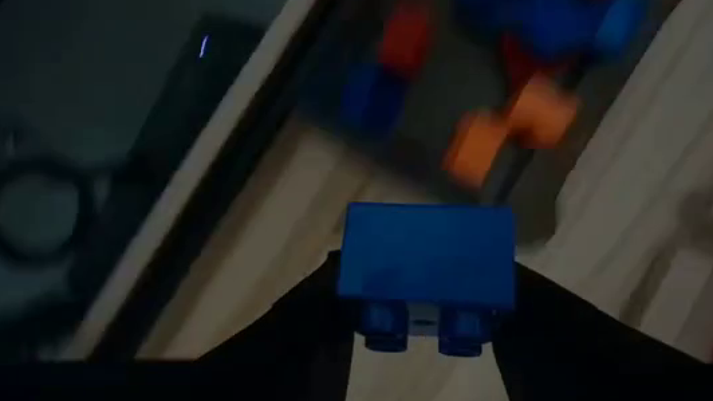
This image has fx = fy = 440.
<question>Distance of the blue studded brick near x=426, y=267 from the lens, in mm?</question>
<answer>80 millimetres</answer>
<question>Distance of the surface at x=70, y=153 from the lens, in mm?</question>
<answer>1146 millimetres</answer>
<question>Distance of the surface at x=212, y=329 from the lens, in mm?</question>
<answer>289 millimetres</answer>
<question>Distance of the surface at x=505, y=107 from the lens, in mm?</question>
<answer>253 millimetres</answer>
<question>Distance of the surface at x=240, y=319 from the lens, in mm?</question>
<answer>287 millimetres</answer>
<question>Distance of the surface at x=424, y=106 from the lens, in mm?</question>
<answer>267 millimetres</answer>
